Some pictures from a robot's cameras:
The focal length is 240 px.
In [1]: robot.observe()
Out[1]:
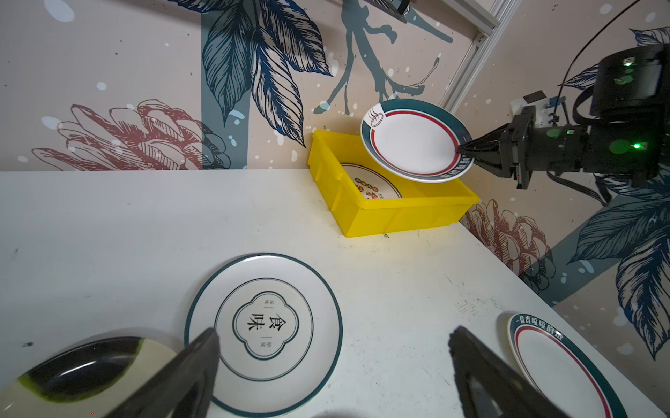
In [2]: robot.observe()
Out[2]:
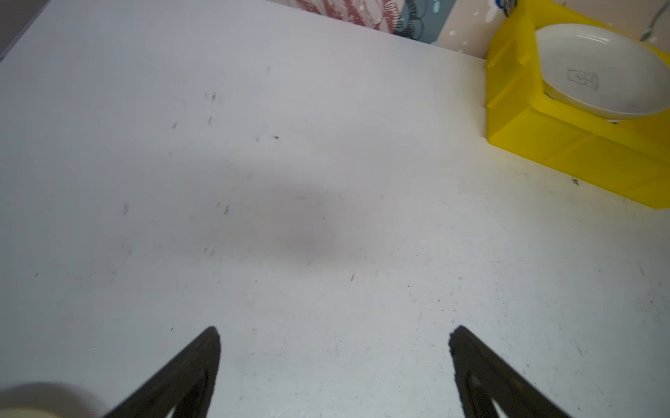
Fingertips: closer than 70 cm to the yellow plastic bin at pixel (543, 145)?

yes

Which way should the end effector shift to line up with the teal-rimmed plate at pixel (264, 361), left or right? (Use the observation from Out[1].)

left

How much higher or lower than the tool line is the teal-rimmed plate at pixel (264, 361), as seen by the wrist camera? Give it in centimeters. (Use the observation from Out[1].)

down 17.7

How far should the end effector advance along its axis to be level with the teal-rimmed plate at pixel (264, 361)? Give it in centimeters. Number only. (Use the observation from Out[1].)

10.0

